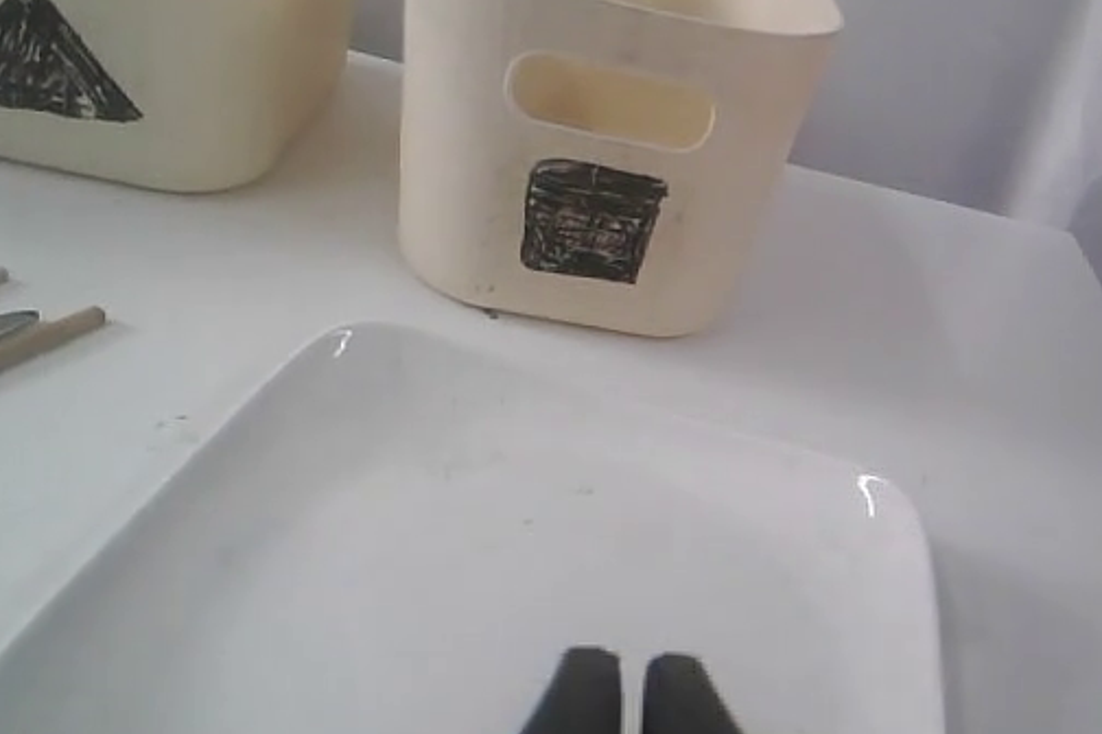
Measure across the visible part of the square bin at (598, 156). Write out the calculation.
Real span ≈ 16.1 cm
Edge pixels: (401, 148), (790, 148)
Span in the image = 790 − 401 = 389 px
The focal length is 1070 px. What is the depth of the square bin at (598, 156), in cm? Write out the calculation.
Distance from the camera = focal length × real span ÷ span in the image = 1070 × 16.1 ÷ 389 = 44.3 cm
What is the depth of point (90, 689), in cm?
29.0
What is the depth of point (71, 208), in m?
0.473
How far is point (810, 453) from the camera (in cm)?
42.1
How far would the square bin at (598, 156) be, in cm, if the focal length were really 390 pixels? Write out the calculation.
Distance from the camera = focal length × real span ÷ span in the image = 390 × 16.1 ÷ 389 = 16.1 cm
